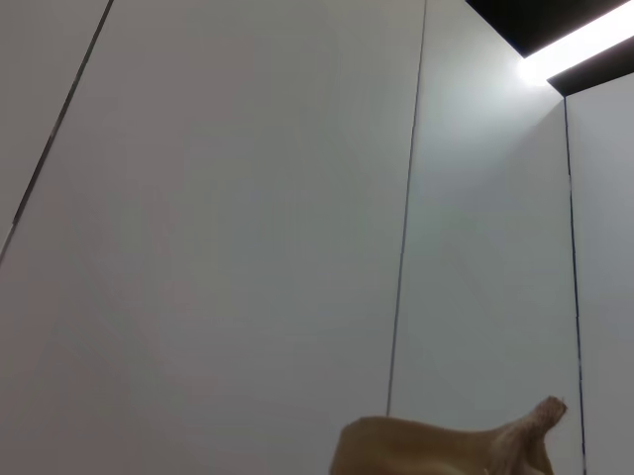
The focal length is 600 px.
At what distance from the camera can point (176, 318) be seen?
1.724 feet

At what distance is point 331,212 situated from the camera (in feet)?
2.21

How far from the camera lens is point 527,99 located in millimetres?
1043

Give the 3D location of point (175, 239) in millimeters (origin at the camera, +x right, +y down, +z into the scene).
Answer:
(-121, 0, 541)

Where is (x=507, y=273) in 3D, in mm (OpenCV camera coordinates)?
(282, 48, 867)

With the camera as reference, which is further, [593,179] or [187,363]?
[593,179]

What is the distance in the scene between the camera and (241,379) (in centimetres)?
55.3

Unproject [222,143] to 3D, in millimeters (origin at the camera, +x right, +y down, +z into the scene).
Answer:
(-87, -95, 597)

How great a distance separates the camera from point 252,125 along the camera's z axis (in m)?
0.63

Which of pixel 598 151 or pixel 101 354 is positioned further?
pixel 598 151

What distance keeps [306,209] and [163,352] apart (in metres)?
0.22

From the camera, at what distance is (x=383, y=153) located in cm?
75.6

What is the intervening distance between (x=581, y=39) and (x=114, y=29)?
3.115ft

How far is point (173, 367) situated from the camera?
51.4cm

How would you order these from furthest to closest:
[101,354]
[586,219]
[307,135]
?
[586,219] → [307,135] → [101,354]

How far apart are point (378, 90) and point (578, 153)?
49.6cm

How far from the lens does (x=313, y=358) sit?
61.1 centimetres

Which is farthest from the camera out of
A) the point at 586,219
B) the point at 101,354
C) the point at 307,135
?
the point at 586,219

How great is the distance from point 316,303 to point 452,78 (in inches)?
17.95

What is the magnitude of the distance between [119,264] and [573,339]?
71.5 centimetres

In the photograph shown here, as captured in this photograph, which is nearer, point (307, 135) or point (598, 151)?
point (307, 135)

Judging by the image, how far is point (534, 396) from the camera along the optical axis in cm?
82.4

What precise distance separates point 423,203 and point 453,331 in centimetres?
16.7
